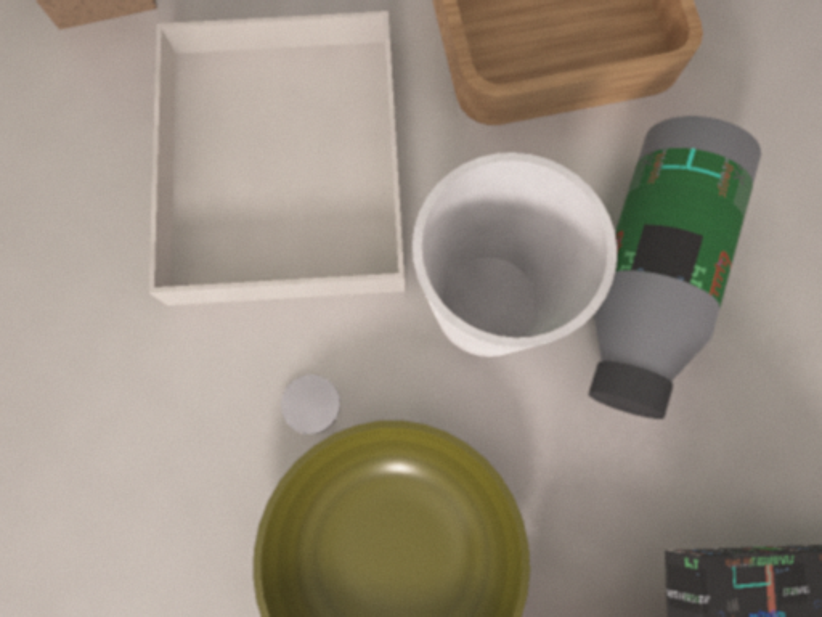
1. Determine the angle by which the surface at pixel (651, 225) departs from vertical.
51°
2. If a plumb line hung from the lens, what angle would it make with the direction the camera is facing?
13°
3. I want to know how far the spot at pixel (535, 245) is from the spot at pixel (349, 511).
5.2 inches
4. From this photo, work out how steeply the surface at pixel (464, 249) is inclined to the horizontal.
82°
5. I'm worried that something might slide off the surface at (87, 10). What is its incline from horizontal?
90°
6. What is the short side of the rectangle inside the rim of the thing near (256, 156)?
4.0 inches
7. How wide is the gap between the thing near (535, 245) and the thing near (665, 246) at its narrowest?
0.6 inches
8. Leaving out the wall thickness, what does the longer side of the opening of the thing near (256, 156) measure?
4.8 inches
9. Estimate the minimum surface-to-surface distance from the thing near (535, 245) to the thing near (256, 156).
0.4 inches
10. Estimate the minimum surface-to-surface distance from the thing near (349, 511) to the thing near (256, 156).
2.3 inches
